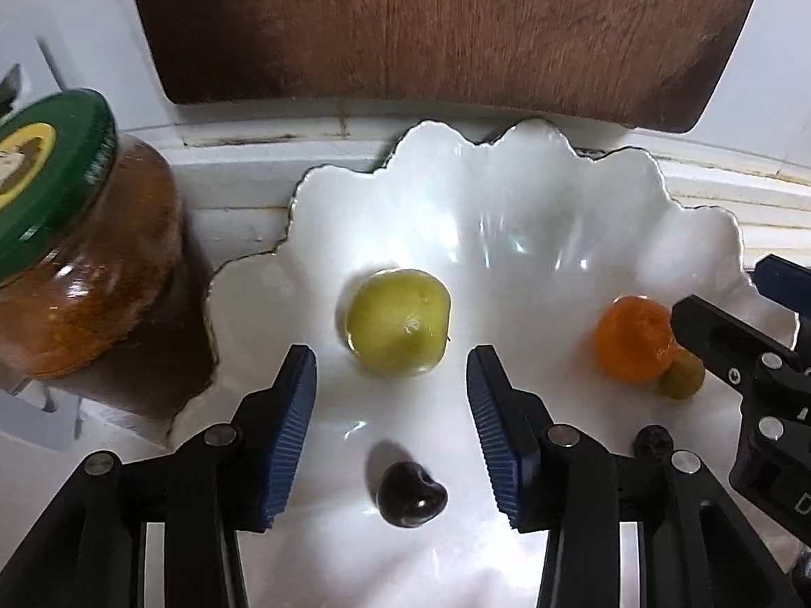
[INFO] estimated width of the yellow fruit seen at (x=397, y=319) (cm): 4.3
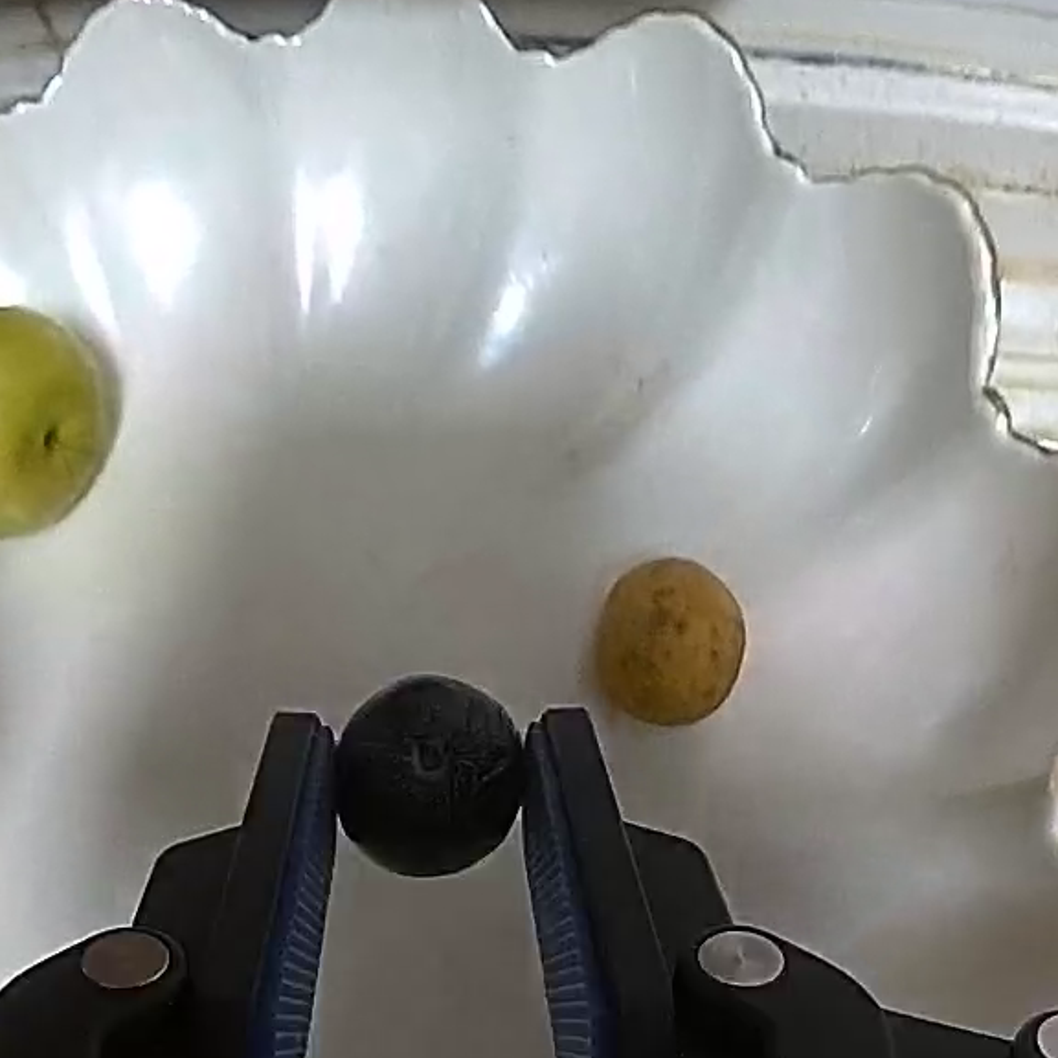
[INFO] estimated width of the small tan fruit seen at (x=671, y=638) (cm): 2.5
